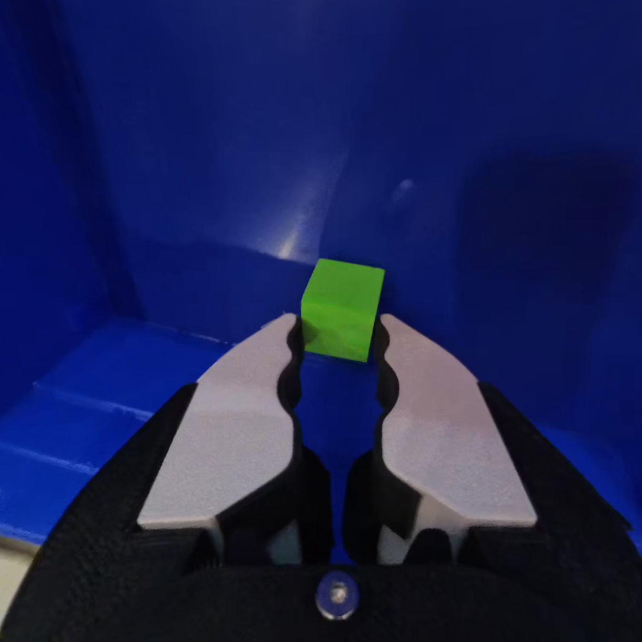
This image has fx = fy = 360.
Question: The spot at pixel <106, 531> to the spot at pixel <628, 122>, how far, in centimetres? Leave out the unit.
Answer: 15.8

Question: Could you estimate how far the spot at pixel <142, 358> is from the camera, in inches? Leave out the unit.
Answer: 7.1

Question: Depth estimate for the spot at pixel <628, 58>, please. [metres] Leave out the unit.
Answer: 0.093

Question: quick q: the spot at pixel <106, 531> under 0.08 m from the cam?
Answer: Yes

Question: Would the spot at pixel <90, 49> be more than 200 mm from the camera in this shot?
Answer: No

